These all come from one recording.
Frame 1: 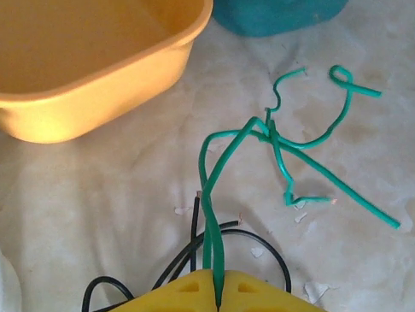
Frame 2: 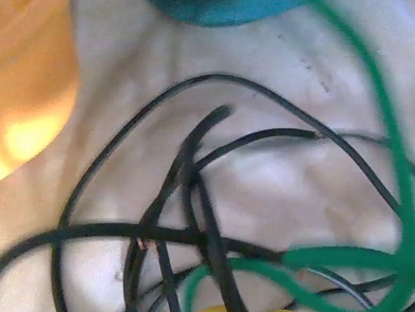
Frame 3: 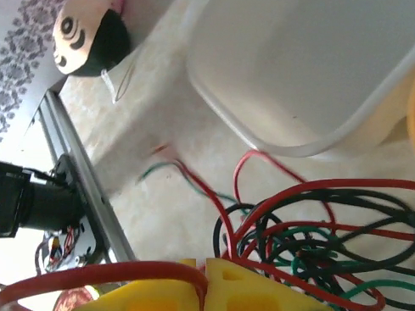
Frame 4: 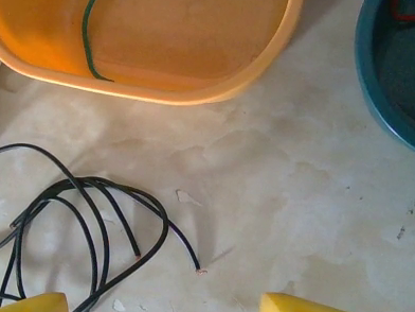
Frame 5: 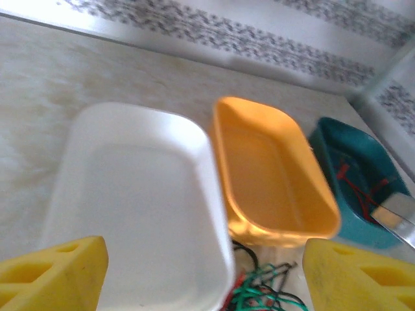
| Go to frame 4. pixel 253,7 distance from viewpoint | 0.24 metres |
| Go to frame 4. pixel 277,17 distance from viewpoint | 0.23 metres |
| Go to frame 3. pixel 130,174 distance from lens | 0.39 metres |
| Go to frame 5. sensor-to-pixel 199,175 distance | 0.35 metres |
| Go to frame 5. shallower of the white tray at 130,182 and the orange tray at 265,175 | The white tray |
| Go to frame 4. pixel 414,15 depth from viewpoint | 0.22 metres |
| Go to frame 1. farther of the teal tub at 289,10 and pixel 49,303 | The teal tub at 289,10 |
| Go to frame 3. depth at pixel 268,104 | 0.28 metres |
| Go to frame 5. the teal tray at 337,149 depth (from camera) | 0.55 metres |
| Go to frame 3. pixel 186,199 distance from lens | 0.32 metres |
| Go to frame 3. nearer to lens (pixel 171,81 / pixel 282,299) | Pixel 282,299 |
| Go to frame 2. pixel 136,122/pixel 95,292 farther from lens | Pixel 136,122 |
